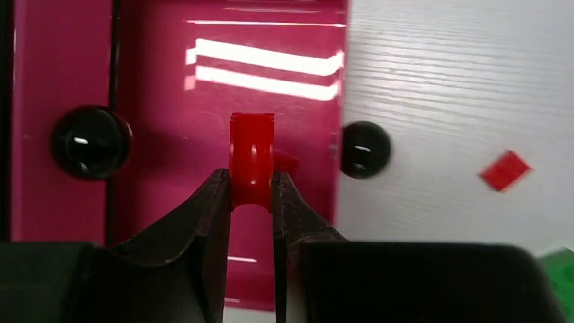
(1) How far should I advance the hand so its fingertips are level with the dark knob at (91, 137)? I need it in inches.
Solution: 0.4 inches more.
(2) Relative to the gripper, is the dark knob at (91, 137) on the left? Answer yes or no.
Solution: Yes.
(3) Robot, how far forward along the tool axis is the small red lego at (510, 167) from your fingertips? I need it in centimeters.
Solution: 5.8 centimeters.
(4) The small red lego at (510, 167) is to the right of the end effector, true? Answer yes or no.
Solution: Yes.
